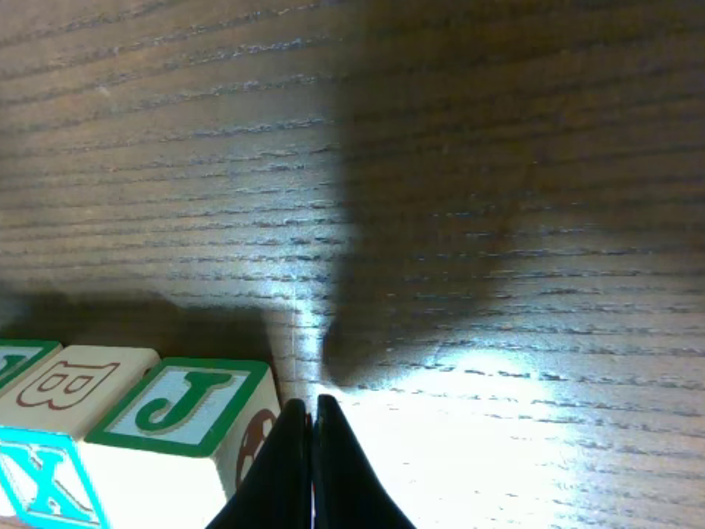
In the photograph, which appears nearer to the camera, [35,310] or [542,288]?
[542,288]

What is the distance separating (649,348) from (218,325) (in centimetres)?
8.3

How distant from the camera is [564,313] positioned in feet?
0.285

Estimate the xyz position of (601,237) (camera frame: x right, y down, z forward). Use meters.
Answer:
(0.039, -0.004, 0.080)

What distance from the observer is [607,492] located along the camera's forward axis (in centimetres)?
10.0

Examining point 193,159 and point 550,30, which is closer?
point 550,30

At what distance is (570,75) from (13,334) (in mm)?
143

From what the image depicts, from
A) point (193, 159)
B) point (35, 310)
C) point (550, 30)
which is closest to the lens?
point (550, 30)

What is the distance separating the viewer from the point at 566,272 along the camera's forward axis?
8.4 centimetres

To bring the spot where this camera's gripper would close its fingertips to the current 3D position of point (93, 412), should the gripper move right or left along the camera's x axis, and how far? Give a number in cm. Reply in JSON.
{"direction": "left", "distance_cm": 4.2}

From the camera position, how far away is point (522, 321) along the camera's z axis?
8.9 centimetres

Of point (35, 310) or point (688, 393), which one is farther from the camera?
point (35, 310)

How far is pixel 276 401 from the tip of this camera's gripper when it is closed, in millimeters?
13

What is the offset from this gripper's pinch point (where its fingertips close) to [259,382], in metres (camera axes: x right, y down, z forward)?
(-0.009, -0.010, 0.004)

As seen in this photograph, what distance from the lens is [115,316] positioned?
111 mm

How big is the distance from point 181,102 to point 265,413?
0.213 ft

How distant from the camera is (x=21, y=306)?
0.384ft

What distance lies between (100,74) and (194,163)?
0.081 feet

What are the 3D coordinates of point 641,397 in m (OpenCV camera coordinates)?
(0.051, 0.024, 0.090)

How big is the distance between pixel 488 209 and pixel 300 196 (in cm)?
3.3

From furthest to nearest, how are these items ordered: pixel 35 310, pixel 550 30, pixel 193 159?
pixel 35 310 → pixel 193 159 → pixel 550 30

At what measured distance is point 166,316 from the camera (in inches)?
4.21

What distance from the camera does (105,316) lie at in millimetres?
112

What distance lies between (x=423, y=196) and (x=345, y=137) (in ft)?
0.055

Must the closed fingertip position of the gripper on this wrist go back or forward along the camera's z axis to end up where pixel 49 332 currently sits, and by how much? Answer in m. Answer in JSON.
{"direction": "forward", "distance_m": 0.024}

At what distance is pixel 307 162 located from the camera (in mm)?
85

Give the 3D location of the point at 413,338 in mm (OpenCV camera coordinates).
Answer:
(12, 15, 95)
